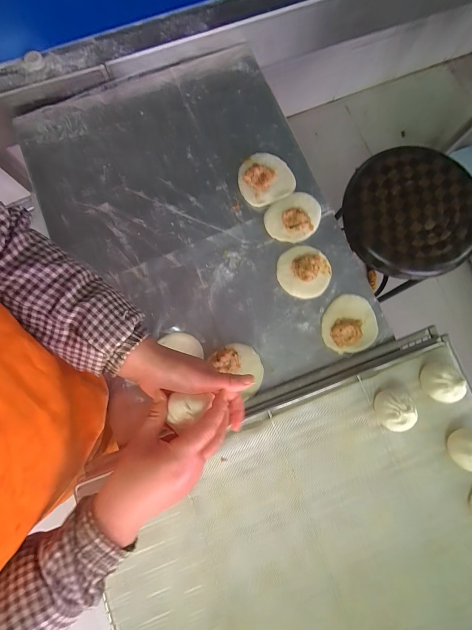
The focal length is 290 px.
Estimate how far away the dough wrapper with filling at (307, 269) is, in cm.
48.7
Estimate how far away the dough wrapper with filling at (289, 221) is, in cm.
50.3
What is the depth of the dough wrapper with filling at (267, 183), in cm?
51.9
